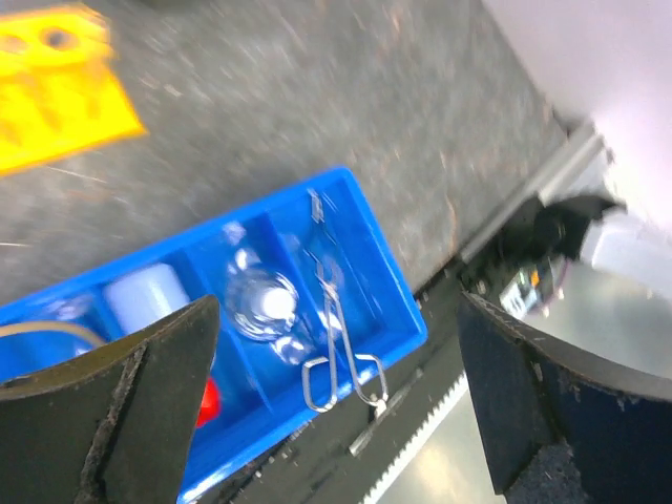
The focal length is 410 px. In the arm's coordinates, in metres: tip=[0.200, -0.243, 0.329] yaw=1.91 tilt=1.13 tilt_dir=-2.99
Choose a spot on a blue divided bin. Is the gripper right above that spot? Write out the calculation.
Blue divided bin: pixel (269, 231)
Spot straight below the gripper: (235, 329)
Gap right in the image: about 0.028 m
Gap up in the image: about 0.099 m
Image right, in the arm's axes = (cos(yaw), sin(yaw)) = (cos(1.91), sin(1.91)) = (-0.333, 0.943)
Image up, in the arm's axes = (-sin(yaw), cos(yaw)) = (-0.943, -0.333)
Move = gap right * image right + gap up * image up = 0.028 * (-0.333, 0.943) + 0.099 * (-0.943, -0.333) = (-0.103, -0.007) m
Goal = tip + move = (0.200, -0.243) + (-0.103, -0.007) = (0.097, -0.250) m
Distance to move = sqrt((-0.103)^2 + (-0.007)^2) = 0.103 m
Lined up (within 0.02 m)? 0.103 >= 0.02, so no
